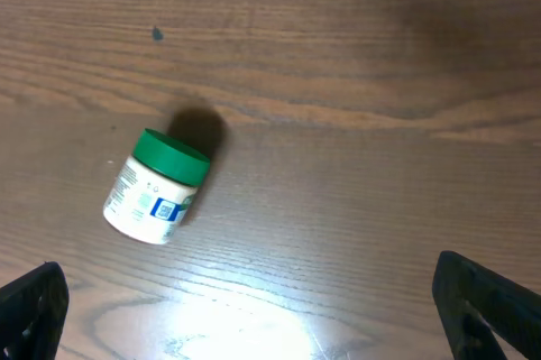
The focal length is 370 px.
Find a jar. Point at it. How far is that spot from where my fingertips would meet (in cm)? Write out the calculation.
Where the fingertips would meet: at (241, 290), depth: about 9.5 cm
Jar: at (159, 180), depth: about 29.3 cm
Ahead = object depth - fingertip depth = 29.3 - 9.5 = 19.8 cm
Right of the fingertips: about -6.6 cm
Down from the fingertips: about -1.6 cm
Total distance = sqrt(ahead^2 + right^2 + down^2) = sqrt(19.8^2 + (-6.6)^2 + (-1.6)^2) = 20.9 cm
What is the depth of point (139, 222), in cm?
29.2
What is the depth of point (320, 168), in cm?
32.7
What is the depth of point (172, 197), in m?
0.296
